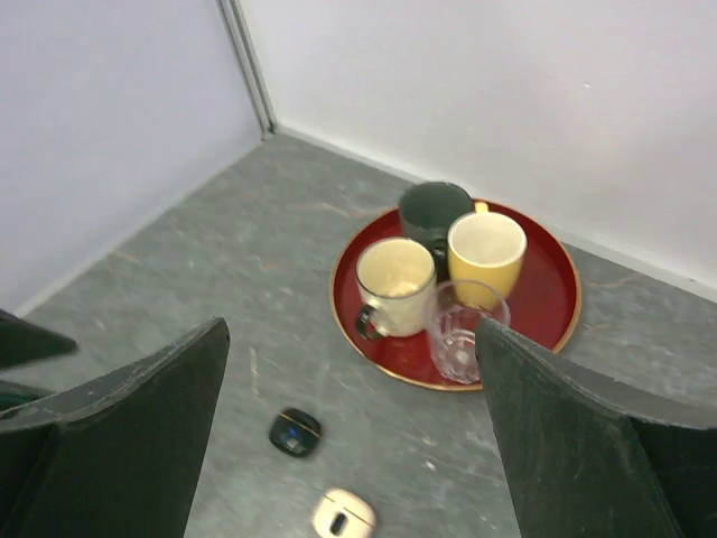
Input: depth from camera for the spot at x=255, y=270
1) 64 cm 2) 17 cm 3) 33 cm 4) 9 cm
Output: 1)
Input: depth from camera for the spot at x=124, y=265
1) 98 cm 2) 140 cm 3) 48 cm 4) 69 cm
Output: 4)
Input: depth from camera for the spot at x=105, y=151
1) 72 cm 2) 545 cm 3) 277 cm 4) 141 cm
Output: 1)
